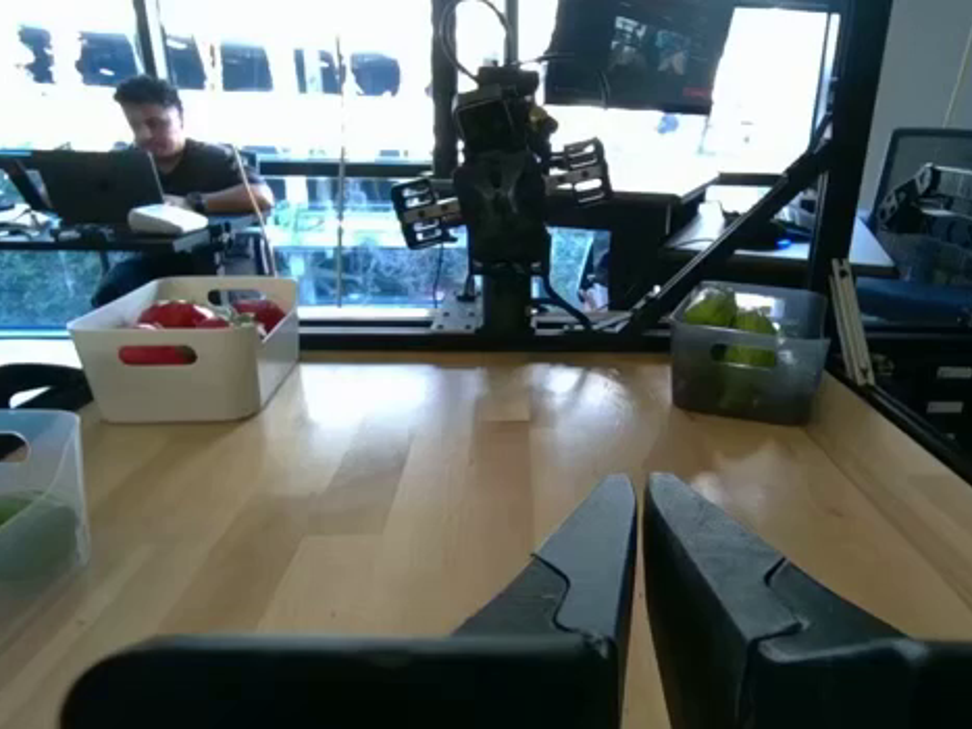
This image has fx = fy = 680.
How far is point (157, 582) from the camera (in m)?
0.37
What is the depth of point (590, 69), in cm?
109.6
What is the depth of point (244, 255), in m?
2.68
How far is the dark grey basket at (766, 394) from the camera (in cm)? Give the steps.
Physical size ≈ 13.2 cm
Opposite edges: (672, 344), (825, 360)
Size in the image = √((825 - 672)² + (360 - 344)²) = 154 px
Depth = focal length · physical size / size in the image = 680 · 13.2 / 154 = 58.3 cm
